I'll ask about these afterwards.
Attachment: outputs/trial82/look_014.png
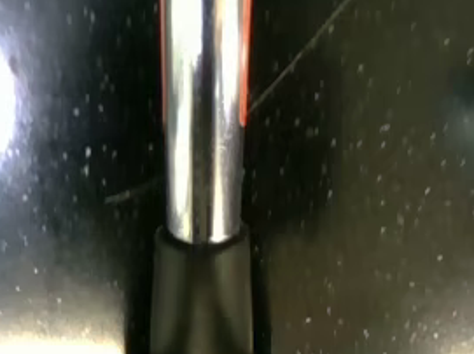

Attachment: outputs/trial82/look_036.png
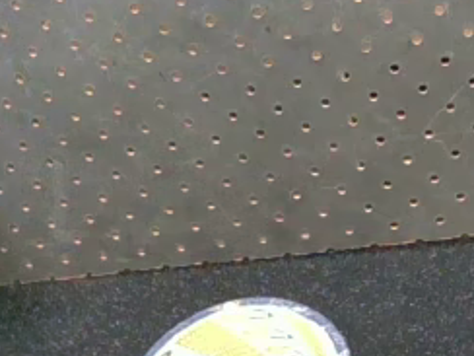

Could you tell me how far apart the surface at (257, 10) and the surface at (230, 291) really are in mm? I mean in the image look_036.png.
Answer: 155 millimeters
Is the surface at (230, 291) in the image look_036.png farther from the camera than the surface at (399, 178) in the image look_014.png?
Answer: Yes
